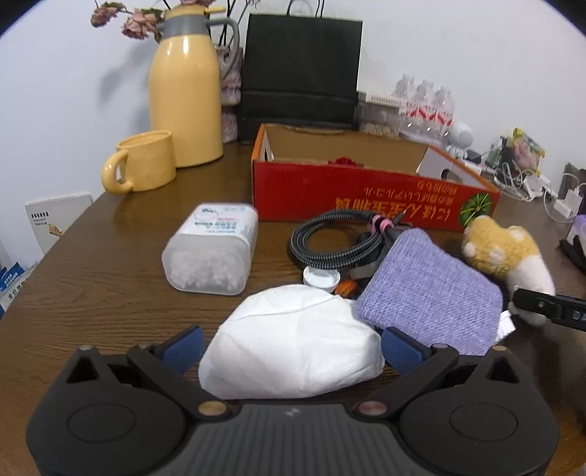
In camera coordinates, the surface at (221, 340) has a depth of 159 mm.
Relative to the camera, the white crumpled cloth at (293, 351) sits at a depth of 154 mm.
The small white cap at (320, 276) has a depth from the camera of 218 mm.
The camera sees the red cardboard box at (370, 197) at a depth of 282 mm.
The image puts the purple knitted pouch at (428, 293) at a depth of 161 mm.
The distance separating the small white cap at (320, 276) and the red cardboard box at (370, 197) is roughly 121 mm.
